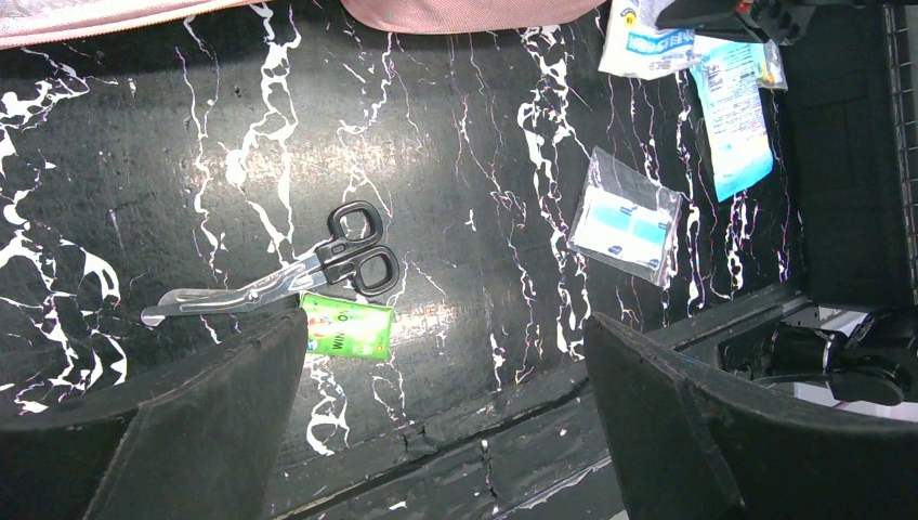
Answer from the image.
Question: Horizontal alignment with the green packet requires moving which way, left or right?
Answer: left

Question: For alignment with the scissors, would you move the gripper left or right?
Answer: left

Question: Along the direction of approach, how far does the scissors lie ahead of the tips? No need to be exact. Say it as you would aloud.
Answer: four inches

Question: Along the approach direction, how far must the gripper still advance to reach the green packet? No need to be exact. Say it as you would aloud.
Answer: three inches

